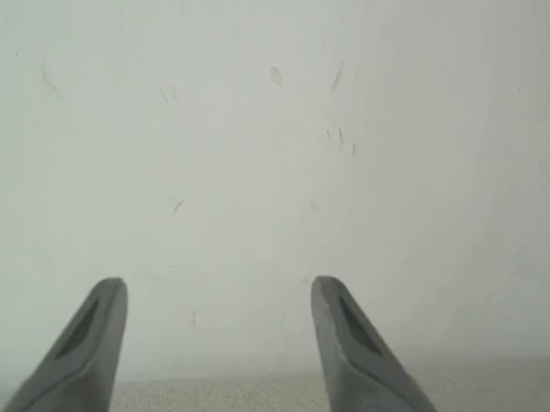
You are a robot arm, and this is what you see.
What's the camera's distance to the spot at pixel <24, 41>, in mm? about 383 millimeters
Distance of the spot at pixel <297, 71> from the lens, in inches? about 18.4 inches
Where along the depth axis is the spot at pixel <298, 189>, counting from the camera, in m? about 0.504 meters
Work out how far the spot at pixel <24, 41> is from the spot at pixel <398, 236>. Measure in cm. about 42.8 centimeters
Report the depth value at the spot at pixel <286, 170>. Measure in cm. about 49.2 centimeters
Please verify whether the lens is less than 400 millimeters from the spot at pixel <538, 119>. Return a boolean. false
